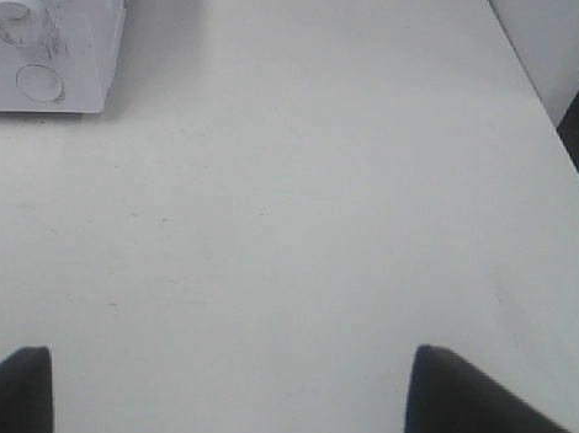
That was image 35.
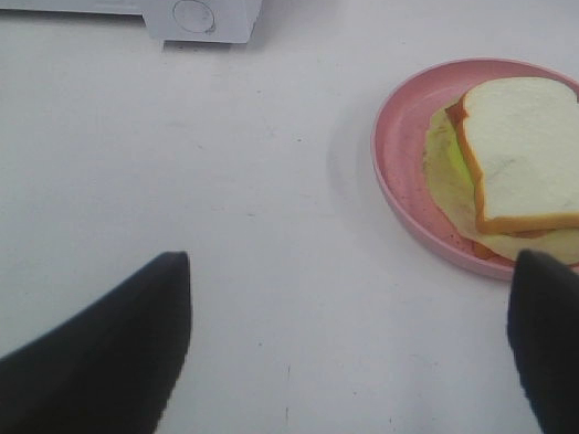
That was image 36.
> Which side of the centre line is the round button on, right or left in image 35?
left
